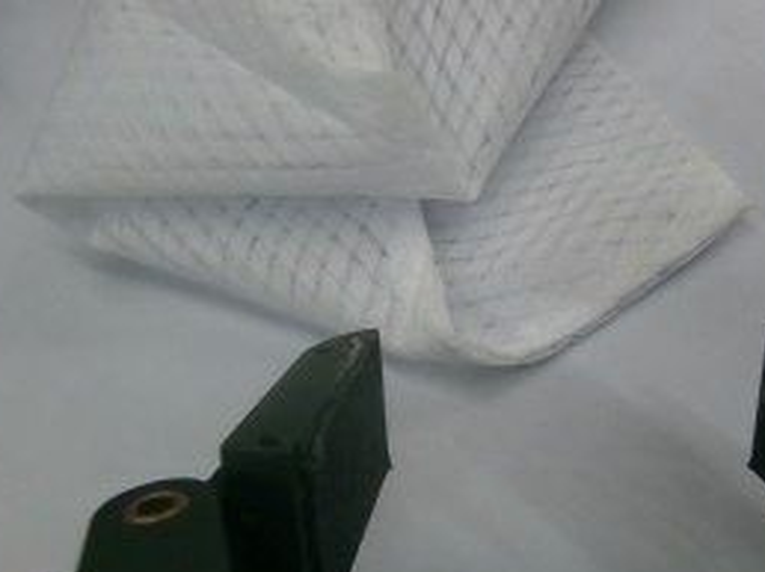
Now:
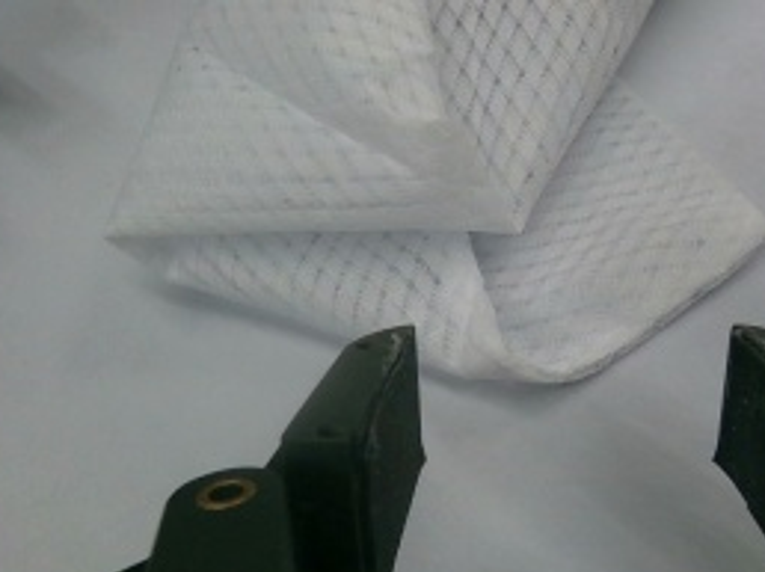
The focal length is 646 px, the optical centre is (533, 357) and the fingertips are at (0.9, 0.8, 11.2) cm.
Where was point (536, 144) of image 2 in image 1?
[494, 104]
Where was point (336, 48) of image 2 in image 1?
out of view
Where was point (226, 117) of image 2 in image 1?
[147, 64]
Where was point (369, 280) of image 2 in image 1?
[308, 250]
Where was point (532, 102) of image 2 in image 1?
[490, 57]
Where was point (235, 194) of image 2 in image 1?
[158, 151]
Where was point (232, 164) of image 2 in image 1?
[154, 117]
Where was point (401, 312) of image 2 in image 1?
[342, 286]
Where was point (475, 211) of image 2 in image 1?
[425, 176]
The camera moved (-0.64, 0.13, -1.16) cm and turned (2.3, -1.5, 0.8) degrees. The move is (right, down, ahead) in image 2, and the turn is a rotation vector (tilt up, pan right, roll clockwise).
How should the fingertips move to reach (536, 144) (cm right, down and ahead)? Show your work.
In image 1: (494, 104)
Lens distortion: small
With the camera's turn undone = (494, 104) rotated by (-2.3, 1.5, -0.8) degrees = (508, 134)
Shift in x = 508 - 536 = -28 px
Pixels from centre = 508 - 533 = -25 px
Depth = (focal length · move right - pixels from centre · move ahead) / shift = (646 · (-0.64) - (-25) · (-1.16)) / (-28) = (-413.44 - 29) / (-28) = -442.44 / (-28) = 15.8 cm
Right of the camera = (x - centre x) · depth / focal length = (536 - 533) · 15.8 / 646 = 0.1 cm
Down from the camera = (y - centre y) · depth / focal length = (144 - 357) · 15.8 / 646 = -5.2 cm
From the fingertips = (right, down, depth) - fingertips = (0.1, -5.2, 15.8) - (0.9, 0.8, 11.2) = (-0.8, -6.0, 4.6) cm
Is that point where the fingertips would close? no
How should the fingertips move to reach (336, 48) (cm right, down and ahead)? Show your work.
In image 1: out of view, so can't triangulate
Estimated depth ≈ 14.5 cm
Right of the camera = (x - centre x) · depth / focal length = (336 - 533) · 14.5 / 646 = -4.4 cm
Down from the camera = (y - centre y) · depth / focal length = (48 - 357) · 14.5 / 646 = -6.9 cm
From the fingertips = (right, down, depth) - fingertips = (-4.4, -6.9, 14.5) - (0.9, 0.8, 11.2) = (-5.3, -7.7, 3.3) cm
Is that point where the fingertips would close? no
